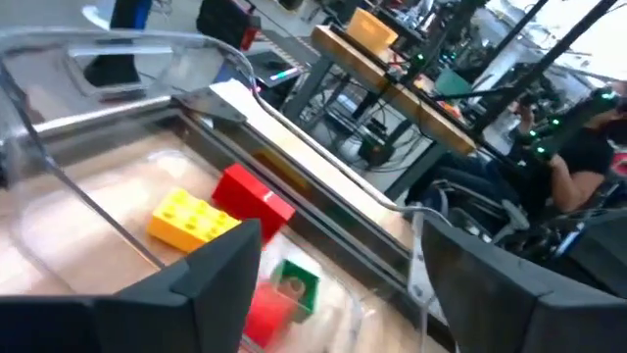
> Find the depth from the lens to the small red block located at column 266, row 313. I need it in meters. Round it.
0.21 meters
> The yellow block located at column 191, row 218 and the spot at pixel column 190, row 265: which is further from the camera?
the yellow block located at column 191, row 218
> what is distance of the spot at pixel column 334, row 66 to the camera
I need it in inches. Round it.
50 inches
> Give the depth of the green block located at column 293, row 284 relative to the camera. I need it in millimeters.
227 millimeters
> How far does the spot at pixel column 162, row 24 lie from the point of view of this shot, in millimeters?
2430 millimeters
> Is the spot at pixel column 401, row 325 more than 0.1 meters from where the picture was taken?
yes
